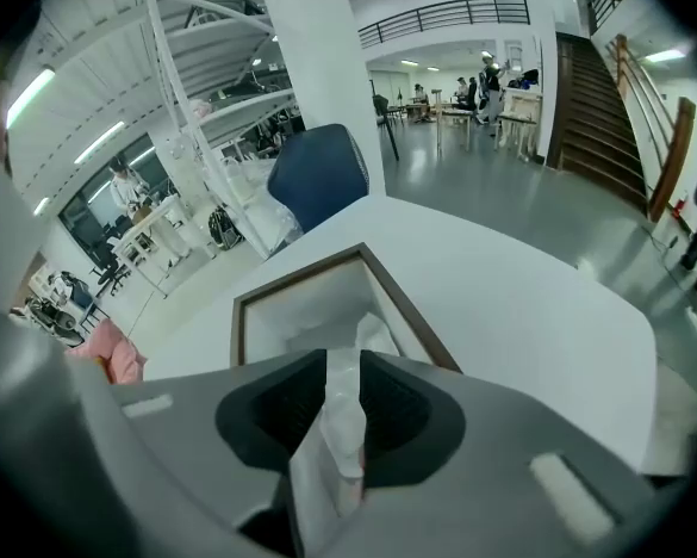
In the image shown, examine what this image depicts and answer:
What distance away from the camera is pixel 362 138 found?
0.680m

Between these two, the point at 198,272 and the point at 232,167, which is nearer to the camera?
the point at 232,167

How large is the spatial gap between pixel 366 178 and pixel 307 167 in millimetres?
211

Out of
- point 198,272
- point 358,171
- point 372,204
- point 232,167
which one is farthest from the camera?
point 198,272

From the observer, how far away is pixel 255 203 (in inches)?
29.15

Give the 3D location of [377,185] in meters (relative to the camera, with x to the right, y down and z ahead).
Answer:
(0.152, -0.491, 0.870)

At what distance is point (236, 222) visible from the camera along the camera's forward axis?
1.721 meters

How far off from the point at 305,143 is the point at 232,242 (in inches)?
64.48

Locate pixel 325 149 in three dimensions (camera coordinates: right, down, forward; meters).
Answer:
(-0.076, -0.435, 0.519)

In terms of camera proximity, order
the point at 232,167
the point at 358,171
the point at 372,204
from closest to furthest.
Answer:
the point at 372,204 < the point at 358,171 < the point at 232,167

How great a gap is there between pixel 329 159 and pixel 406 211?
1.306ft

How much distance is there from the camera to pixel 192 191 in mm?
3583

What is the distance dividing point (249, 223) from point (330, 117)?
596mm

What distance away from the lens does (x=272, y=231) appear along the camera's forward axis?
887mm

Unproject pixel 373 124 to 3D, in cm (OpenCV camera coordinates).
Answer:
(11.8, -70.7, 66.0)

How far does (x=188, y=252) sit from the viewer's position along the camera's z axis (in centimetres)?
211.3

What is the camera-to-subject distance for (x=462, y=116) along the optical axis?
1.272m

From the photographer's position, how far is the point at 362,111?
0.597m

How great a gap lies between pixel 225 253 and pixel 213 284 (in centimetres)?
44.8

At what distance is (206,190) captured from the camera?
379.9cm

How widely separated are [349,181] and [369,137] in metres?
0.395

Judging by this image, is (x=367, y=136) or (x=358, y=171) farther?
(x=367, y=136)

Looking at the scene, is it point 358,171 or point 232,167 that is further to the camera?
point 232,167
